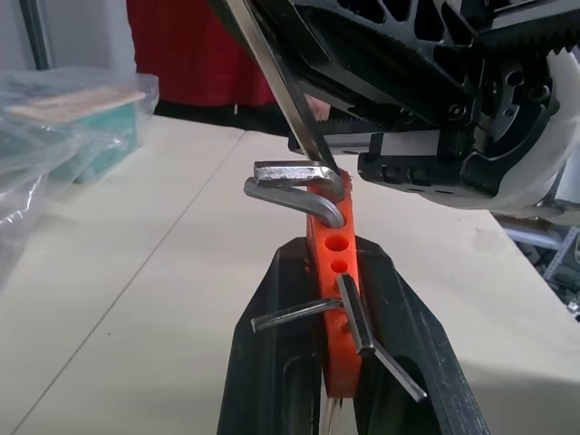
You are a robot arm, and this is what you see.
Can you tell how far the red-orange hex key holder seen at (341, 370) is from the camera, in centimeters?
Approx. 6.3 cm
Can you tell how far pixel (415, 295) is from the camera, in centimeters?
Approx. 7.1 cm
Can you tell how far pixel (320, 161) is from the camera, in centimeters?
Approx. 7.3 cm
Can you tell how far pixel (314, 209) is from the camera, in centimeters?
Approx. 6.9 cm
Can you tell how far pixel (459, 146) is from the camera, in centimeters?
Approx. 8.9 cm
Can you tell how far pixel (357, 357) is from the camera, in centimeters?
Approx. 6.3 cm
